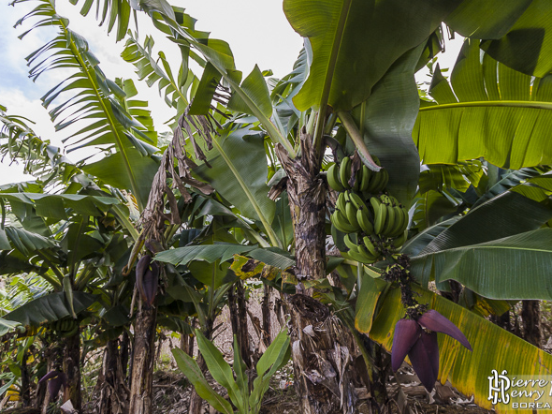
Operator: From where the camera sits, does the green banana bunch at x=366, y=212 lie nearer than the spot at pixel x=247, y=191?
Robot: Yes.
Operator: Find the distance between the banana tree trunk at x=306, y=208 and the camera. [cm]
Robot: 207.5 cm.
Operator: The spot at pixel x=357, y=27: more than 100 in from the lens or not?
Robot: No.
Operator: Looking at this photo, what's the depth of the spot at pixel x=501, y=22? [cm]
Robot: 175.0 cm.
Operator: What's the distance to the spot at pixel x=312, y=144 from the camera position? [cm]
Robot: 212.9 cm.
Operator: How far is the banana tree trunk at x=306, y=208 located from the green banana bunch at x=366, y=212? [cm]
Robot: 35.9 cm.
